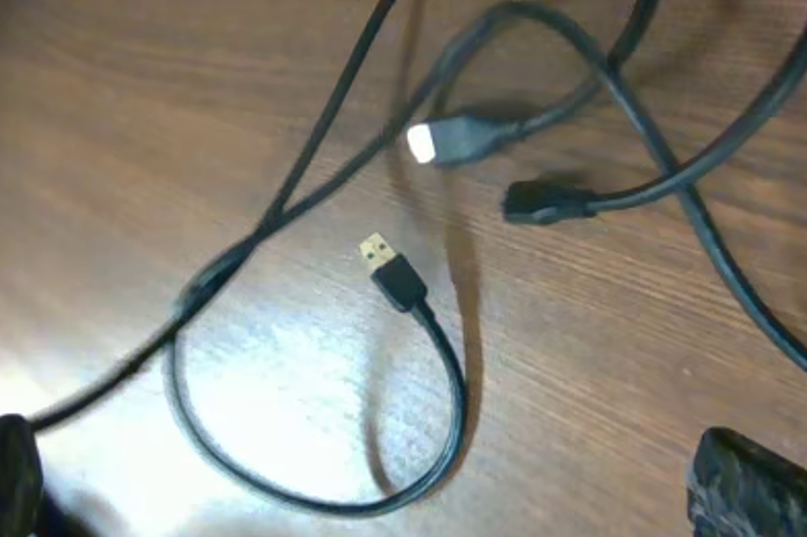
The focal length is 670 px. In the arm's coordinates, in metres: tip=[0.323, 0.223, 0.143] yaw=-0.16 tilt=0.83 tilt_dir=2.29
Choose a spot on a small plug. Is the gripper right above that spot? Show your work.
Small plug: pixel (544, 202)
Going straight down, the gripper lands at: (686, 355)
Offset right in the image ≈ -0.047 m
Offset up in the image ≈ 0.051 m
Image right, in the arm's axes = (cos(yaw), sin(yaw)) = (cos(-0.16), sin(-0.16)) = (0.987, -0.159)
Image up, in the arm's axes = (-sin(yaw), cos(yaw)) = (0.159, 0.987)
Move = offset right × image right + offset up × image up = -0.047 × (0.987, -0.159) + 0.051 × (0.159, 0.987) = (-0.038, 0.058) m
New position = tip + move = (0.323, 0.223) + (-0.038, 0.058) = (0.285, 0.281) m
Length of the move = √((-0.038)² + 0.058²) = 0.069 m
Lined up (within 0.02 m)? 0.069 ≥ 0.02, so no
